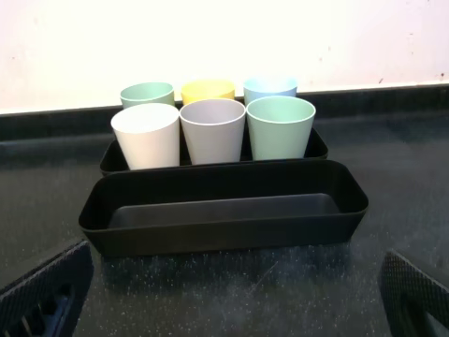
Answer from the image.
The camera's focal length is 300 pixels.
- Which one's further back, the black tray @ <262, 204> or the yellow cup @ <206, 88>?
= yellow cup
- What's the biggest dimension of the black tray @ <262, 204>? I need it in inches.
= 10.2
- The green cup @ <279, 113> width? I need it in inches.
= 2.5
